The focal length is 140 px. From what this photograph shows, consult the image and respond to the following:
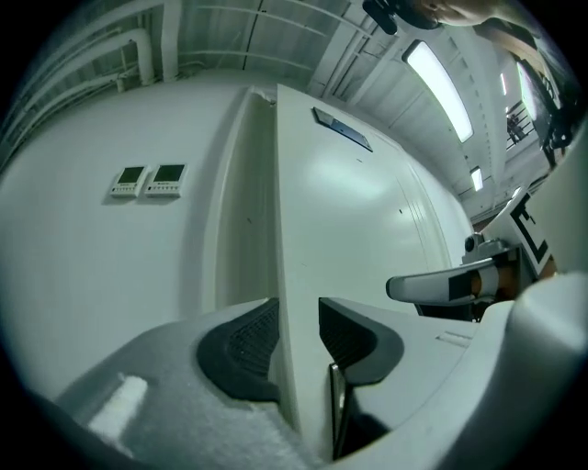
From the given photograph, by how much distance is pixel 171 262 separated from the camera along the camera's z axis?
0.188 m

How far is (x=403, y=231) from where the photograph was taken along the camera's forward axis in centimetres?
37.3

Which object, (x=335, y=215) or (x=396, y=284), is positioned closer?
(x=396, y=284)

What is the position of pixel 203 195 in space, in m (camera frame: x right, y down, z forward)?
(-0.180, -0.074, 0.240)

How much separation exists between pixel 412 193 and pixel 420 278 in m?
0.695

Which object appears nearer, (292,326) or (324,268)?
(292,326)

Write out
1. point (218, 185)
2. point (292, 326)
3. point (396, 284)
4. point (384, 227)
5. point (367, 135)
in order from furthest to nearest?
1. point (367, 135)
2. point (384, 227)
3. point (218, 185)
4. point (292, 326)
5. point (396, 284)

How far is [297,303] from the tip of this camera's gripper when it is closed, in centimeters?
7.7

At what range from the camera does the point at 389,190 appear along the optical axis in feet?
1.377

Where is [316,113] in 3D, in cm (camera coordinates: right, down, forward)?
(7.4, -40.9, 38.5)

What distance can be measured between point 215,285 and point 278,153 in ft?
0.865

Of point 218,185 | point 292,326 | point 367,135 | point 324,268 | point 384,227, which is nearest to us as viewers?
point 292,326

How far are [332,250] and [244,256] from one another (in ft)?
0.492

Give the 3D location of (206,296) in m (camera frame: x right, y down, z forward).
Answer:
(-0.138, 0.101, 0.182)

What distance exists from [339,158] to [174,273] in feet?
1.478

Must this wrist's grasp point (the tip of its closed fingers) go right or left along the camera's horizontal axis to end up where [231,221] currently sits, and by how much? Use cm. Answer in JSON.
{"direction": "left", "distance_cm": 12.4}

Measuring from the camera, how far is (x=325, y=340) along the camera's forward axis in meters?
0.091

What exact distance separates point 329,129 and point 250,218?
1.272 ft

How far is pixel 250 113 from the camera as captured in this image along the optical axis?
36.3 cm

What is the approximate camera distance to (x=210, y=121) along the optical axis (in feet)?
1.034

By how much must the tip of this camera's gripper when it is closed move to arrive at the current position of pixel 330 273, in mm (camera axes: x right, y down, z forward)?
(48, 11, 101)

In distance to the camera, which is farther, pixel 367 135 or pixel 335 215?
pixel 367 135

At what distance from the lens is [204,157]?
0.884 ft

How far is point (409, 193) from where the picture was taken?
0.524 meters

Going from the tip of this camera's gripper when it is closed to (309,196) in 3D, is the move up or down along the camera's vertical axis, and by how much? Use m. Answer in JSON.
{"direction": "up", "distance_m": 0.118}

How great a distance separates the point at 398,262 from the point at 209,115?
0.710m

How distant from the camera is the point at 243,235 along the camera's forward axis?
241 millimetres
